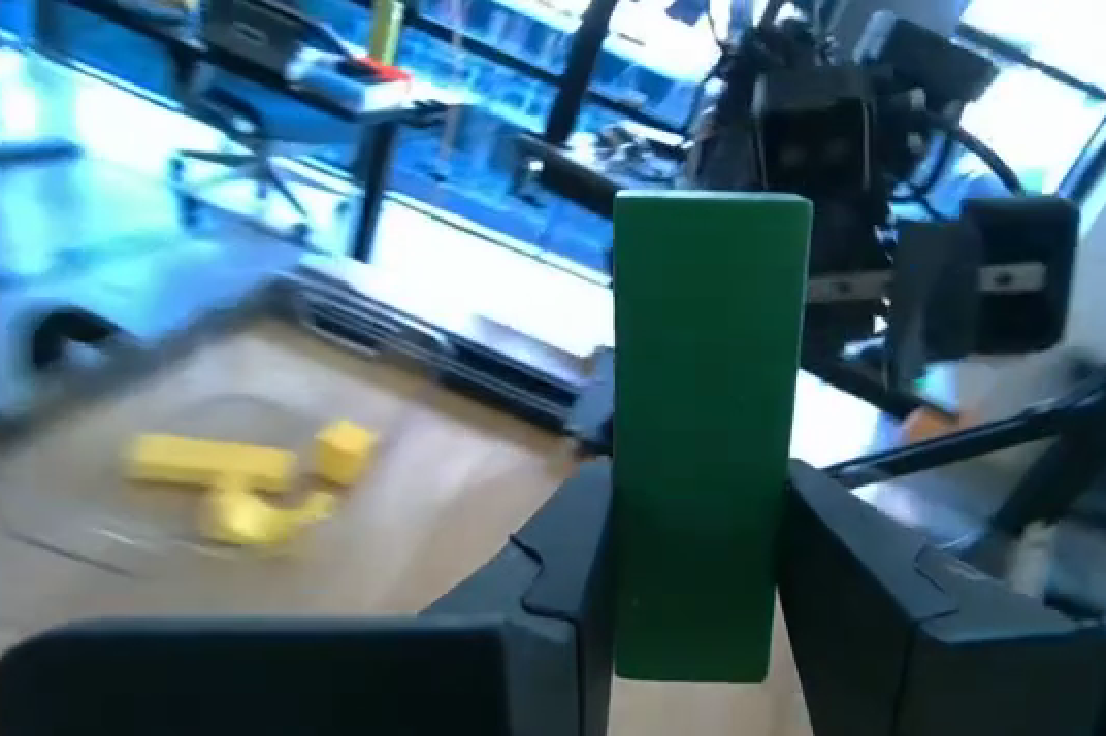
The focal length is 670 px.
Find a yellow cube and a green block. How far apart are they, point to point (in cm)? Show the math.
Yellow cube: pixel (347, 442), depth: about 47.8 cm
Green block: pixel (708, 246), depth: about 9.0 cm
Gap across the image: about 22.6 cm
Depth gap = 47.8 - 9.0 = 38.8 cm
Straight-line distance = sqrt(gap across the image^2 + depth gap^2) = sqrt(22.6^2 + 38.8^2) = 44.9 cm
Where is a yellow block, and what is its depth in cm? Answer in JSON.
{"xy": [168, 460], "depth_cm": 43.2}
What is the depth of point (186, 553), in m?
0.396
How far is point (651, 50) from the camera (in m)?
2.977
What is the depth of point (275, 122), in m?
2.587
